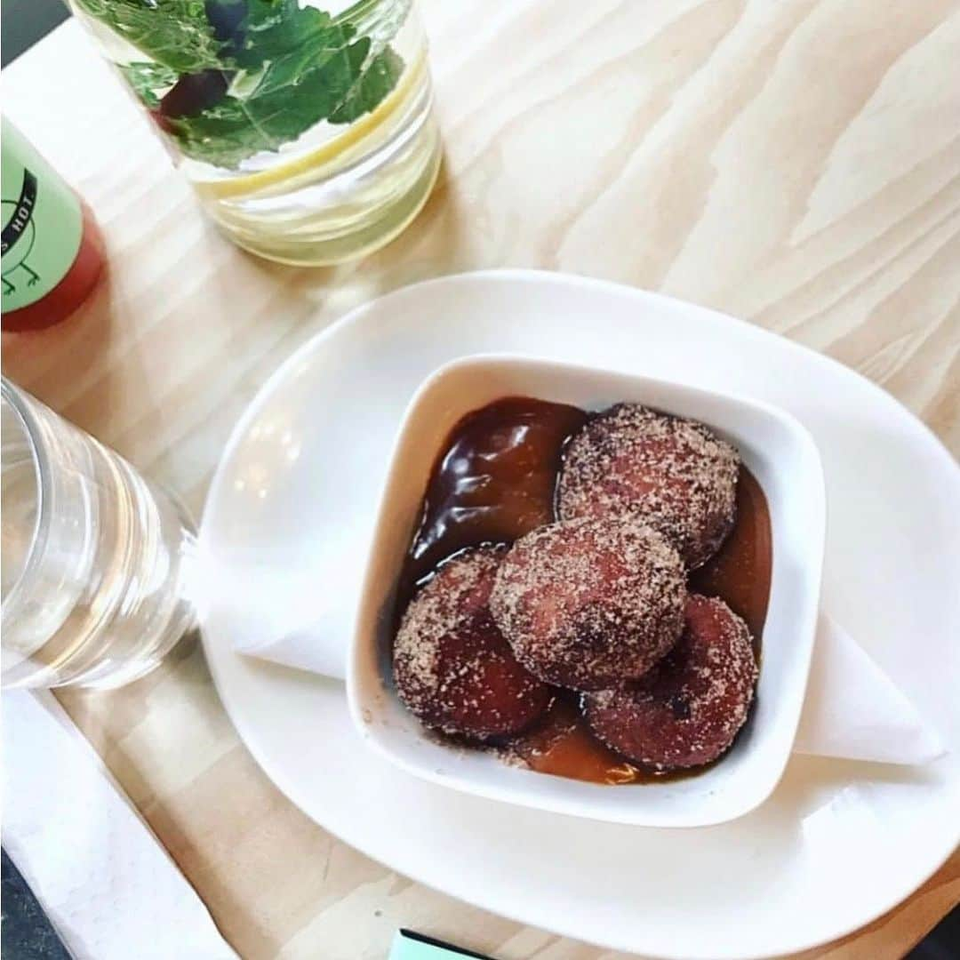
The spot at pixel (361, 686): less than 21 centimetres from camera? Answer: nope
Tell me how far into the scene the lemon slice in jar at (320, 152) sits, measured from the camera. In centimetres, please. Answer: 49.9 centimetres
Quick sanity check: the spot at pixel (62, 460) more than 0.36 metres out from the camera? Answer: yep
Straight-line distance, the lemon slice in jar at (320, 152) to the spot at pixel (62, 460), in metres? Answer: 0.106 metres
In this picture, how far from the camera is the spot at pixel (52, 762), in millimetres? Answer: 522 millimetres
